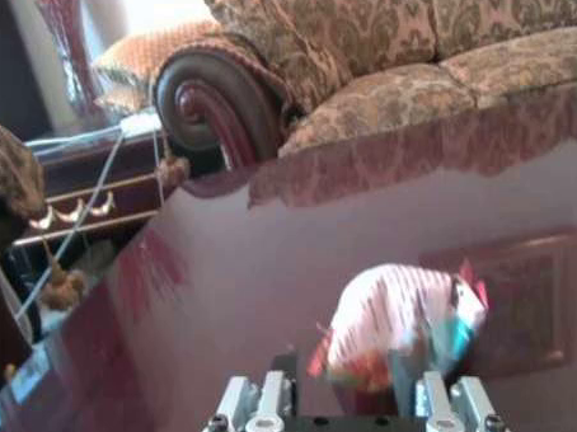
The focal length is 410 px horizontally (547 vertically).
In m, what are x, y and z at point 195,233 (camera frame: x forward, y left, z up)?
(0.526, 0.115, -0.016)

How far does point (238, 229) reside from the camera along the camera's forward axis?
49.6cm

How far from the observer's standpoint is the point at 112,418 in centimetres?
28.5

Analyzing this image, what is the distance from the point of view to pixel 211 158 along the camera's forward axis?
3.982 ft

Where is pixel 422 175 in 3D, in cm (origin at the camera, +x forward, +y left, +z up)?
(48.1, -16.1, 3.6)

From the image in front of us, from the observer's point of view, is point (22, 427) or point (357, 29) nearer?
point (22, 427)

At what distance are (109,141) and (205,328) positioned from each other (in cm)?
112.6

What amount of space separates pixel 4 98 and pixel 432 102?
1.925m

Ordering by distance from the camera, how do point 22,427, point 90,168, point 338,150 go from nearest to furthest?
point 22,427, point 338,150, point 90,168

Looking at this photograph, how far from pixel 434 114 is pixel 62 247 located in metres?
1.129

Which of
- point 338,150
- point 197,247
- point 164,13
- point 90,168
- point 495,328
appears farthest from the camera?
point 164,13

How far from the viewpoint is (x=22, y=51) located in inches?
83.21

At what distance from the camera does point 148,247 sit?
1.745ft

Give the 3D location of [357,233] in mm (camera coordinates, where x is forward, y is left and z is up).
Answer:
(403, -69, -13)

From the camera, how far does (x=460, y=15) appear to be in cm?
145.8

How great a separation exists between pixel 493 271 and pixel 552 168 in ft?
0.588

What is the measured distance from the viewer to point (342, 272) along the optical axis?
35.0 cm

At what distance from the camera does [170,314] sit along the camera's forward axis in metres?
0.378

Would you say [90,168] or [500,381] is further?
[90,168]

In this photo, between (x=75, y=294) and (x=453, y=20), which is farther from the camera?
(x=453, y=20)

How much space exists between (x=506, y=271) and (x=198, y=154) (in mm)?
1016

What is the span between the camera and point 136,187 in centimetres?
130.8

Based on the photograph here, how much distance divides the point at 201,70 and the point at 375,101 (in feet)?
1.529
